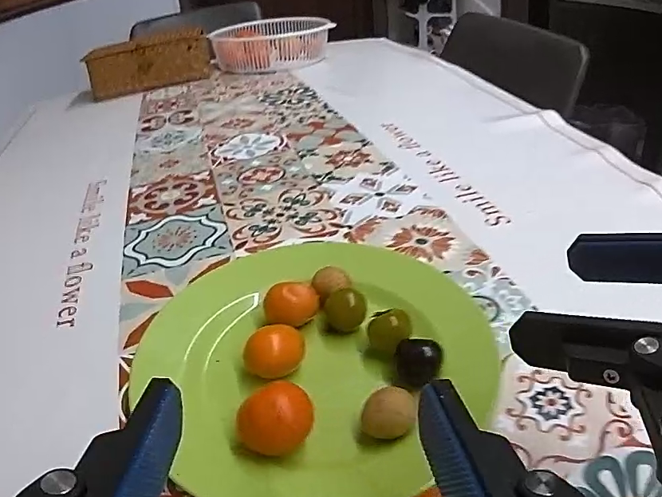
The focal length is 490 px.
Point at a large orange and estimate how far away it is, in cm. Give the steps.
Pixel: (276, 417)
Edge pixels: (247, 447), (304, 390)
Span in pixels = sqrt((304 - 247)^2 + (447 - 390)^2) = 81 px
Real span ≈ 4.0 cm
Depth = focal length * real span / span in pixels = 490 * 4.0 / 81 = 24.2 cm
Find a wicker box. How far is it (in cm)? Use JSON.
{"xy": [170, 57], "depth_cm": 88.6}
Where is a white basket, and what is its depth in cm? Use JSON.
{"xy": [254, 46], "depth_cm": 86.3}
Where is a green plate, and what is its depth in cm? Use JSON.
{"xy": [343, 475], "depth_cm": 22.1}
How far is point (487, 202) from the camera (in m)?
0.438
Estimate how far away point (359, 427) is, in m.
0.252
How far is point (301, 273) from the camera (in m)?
0.351
